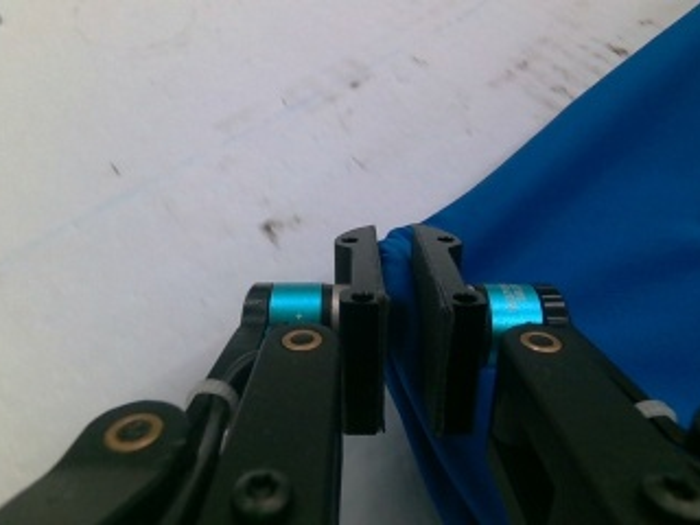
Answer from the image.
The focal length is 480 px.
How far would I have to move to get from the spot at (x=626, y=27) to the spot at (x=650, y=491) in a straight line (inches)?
About 9.7 inches apart.
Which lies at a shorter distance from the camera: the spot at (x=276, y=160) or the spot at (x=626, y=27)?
The spot at (x=276, y=160) is closer to the camera.
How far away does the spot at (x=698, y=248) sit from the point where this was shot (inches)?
Roughly 5.7 inches.
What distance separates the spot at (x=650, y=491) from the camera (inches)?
Looks like 1.8 inches.
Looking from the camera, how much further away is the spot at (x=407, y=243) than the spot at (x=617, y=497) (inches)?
The gap is 3.0 inches.
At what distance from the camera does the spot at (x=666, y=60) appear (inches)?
About 6.7 inches.
